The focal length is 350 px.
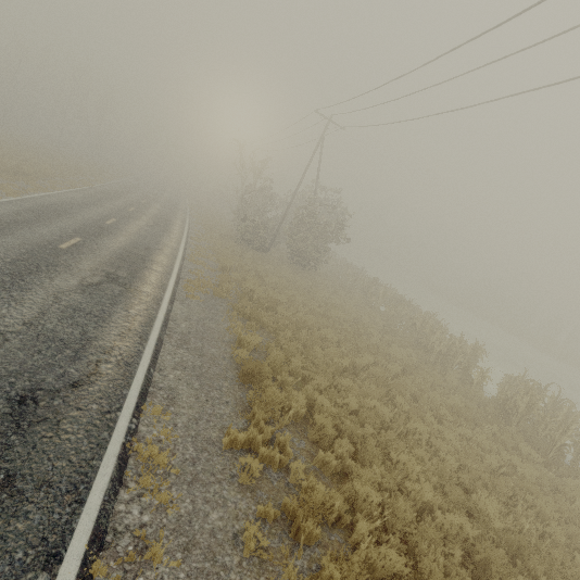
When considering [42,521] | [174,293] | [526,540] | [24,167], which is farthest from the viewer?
[24,167]

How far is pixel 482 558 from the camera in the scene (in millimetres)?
5762

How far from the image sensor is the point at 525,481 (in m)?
8.57

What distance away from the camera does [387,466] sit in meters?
7.85

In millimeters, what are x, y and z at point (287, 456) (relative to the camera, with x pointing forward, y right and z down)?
(6274, -40, 2973)

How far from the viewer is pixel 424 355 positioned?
53.7 ft

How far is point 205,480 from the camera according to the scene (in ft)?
18.1

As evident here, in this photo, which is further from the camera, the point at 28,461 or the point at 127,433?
the point at 127,433

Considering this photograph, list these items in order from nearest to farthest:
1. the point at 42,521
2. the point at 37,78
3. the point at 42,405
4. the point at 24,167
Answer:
the point at 42,521 → the point at 42,405 → the point at 24,167 → the point at 37,78

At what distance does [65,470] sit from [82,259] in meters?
8.57

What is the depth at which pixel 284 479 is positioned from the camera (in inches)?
242

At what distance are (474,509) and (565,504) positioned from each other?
317cm

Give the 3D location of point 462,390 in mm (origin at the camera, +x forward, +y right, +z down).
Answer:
(13538, 6772, 3940)

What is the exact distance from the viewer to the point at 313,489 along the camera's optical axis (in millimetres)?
6009

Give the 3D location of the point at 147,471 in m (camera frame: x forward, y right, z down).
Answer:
(5.15, -2.06, 2.63)

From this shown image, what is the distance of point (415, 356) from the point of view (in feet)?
52.7

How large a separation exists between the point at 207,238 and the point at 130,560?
22.3m

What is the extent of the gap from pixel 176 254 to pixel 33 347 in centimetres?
1095

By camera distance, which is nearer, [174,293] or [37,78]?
[174,293]

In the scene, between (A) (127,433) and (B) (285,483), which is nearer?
(A) (127,433)

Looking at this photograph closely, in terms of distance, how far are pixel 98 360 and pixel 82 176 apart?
2949 cm

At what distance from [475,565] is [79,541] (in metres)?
6.41
